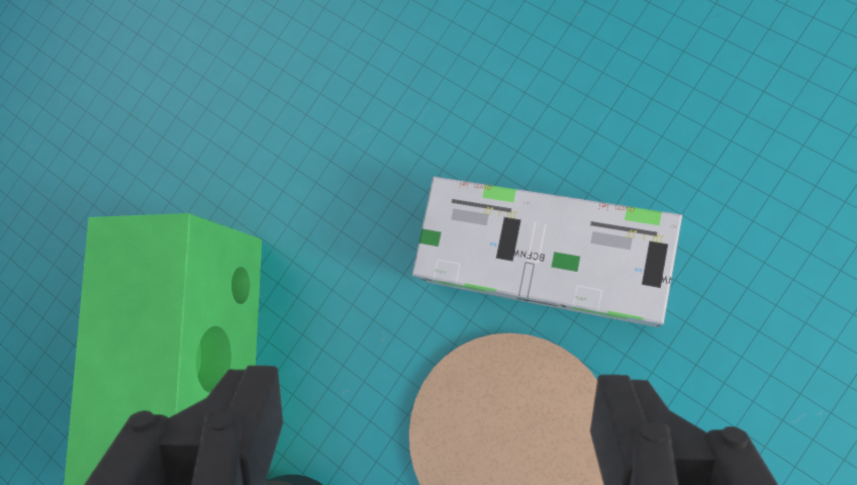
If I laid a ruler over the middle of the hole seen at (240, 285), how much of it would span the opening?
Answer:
~1.8 cm
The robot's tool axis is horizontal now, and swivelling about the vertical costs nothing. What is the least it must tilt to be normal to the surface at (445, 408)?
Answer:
~90°
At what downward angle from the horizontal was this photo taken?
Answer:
~73°
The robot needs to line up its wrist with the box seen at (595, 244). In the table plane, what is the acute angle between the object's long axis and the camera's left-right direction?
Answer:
~12°
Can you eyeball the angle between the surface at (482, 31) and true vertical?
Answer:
~90°
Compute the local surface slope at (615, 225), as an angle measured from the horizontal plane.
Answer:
~0°
